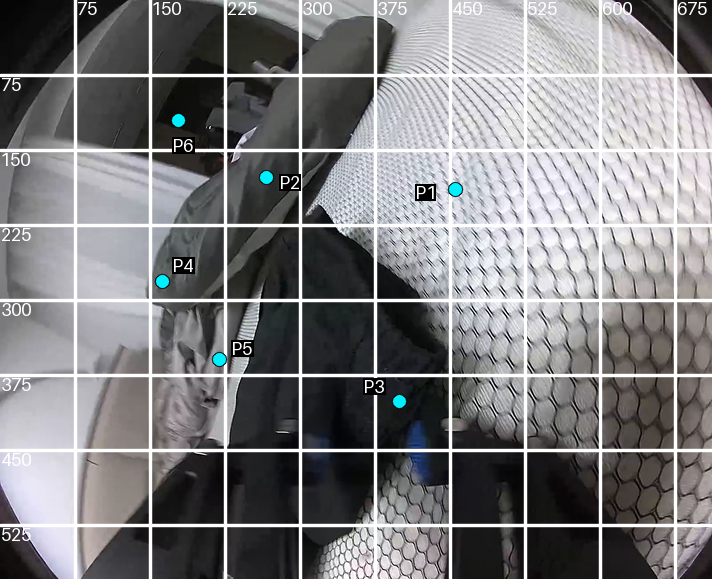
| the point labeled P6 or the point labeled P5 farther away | The point labeled P6. |
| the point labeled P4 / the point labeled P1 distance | 81.2 cm. |
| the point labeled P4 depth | 65.1 cm. |
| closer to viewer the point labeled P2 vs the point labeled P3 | The point labeled P3. |
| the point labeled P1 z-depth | 17.8 cm. |
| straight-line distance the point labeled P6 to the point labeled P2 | 378.9 cm. |
